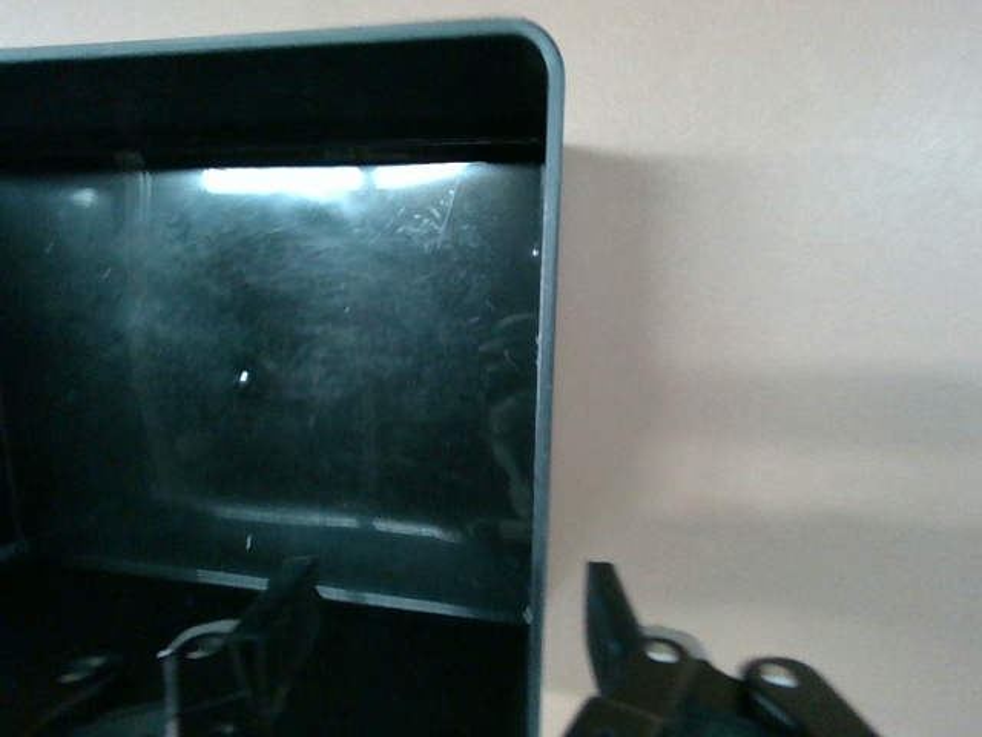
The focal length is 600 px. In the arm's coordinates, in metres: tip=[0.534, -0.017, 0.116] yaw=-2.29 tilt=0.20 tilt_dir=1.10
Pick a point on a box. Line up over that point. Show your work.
Box: pixel (278, 244)
Spot straight below the gripper: (513, 464)
Error right in the picture ≈ -0.108 m
Error up in the picture ≈ 0.099 m
Picture right, in the arm's axes = (cos(yaw), sin(yaw)) = (cos(-2.29), sin(-2.29)) = (-0.659, -0.752)
Picture up, in the arm's axes = (-sin(yaw), cos(yaw)) = (0.752, -0.659)
Move = error right × picture right + error up × picture up = -0.108 × (-0.659, -0.752) + 0.099 × (0.752, -0.659) = (0.146, 0.016) m
New position = tip + move = (0.534, -0.017) + (0.146, 0.016) = (0.680, -0.001) m
Length of the move = √(0.146² + 0.016²) = 0.147 m
Lined up before the move (within 0.02 m)? 0.147 ≥ 0.02, so no
